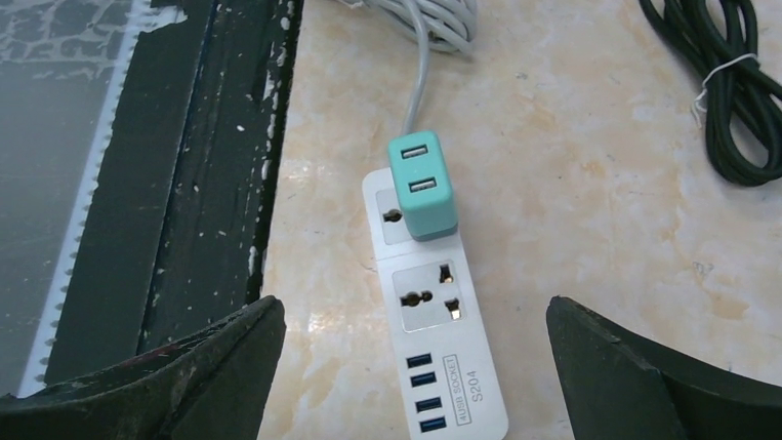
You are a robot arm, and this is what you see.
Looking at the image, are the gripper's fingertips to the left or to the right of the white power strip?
left
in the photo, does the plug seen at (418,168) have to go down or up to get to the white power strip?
down
